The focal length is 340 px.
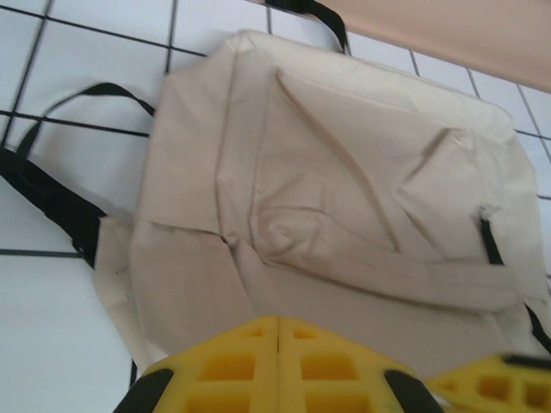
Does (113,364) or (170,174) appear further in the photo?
(170,174)

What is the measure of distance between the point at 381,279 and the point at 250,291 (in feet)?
0.340

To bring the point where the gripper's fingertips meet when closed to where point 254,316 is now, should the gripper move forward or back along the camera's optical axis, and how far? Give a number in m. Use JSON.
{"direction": "forward", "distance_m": 0.115}

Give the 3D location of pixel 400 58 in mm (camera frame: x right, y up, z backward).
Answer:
(162, 191, -432)

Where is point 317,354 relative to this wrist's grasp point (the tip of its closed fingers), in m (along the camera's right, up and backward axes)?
(0.008, 0.003, 0.022)

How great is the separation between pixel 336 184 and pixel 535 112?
41.5 centimetres

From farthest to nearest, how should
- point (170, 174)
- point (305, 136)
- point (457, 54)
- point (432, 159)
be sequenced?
1. point (457, 54)
2. point (432, 159)
3. point (305, 136)
4. point (170, 174)

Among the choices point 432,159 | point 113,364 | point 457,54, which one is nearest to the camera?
point 113,364

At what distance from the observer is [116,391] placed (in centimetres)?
19.5

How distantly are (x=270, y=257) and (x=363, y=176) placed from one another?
0.374 ft

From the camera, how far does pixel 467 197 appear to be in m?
0.328

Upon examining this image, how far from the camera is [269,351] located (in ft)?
0.235

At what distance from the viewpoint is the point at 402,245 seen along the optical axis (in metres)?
0.282

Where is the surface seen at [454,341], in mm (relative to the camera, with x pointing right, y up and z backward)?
(143, -105, -267)

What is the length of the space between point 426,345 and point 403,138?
188mm

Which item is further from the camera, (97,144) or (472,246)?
(472,246)

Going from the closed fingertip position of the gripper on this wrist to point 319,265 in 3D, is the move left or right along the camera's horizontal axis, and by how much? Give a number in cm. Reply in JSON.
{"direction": "right", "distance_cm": 3.2}

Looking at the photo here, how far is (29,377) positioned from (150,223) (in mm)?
105

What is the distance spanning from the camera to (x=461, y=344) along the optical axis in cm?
26.8

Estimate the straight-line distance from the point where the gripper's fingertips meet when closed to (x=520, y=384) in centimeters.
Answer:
8.8

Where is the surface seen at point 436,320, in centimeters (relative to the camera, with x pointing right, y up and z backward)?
(12.9, -8.9, -26.9)

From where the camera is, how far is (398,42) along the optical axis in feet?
1.479

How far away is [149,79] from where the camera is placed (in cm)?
29.0

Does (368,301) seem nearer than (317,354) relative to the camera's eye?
No

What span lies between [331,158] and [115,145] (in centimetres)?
17.3

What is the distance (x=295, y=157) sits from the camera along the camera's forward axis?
0.283 meters

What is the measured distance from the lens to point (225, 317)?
20.3 cm
